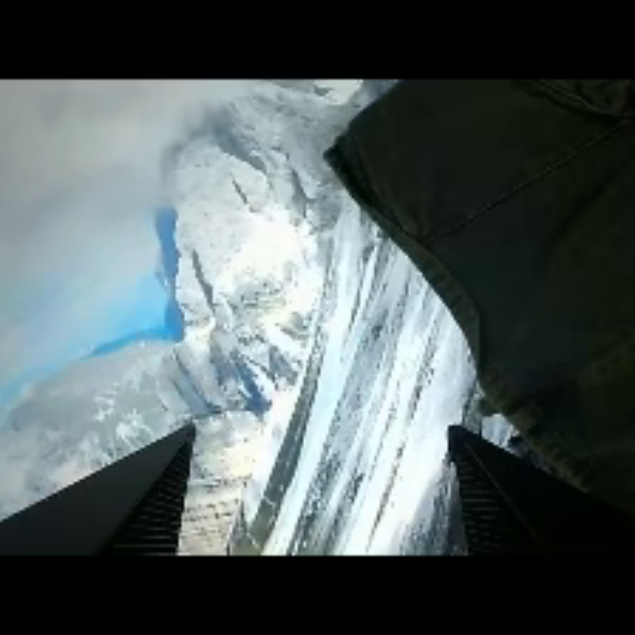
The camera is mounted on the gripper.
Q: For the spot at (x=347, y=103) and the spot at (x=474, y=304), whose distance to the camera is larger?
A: spot at (x=347, y=103)
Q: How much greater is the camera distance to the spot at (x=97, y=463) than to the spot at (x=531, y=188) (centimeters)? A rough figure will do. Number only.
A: 12
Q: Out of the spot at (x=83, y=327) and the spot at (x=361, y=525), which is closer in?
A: spot at (x=361, y=525)
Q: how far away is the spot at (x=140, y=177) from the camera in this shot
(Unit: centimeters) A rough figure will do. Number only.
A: 54
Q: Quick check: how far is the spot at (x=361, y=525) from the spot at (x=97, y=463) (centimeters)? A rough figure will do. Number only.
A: 22
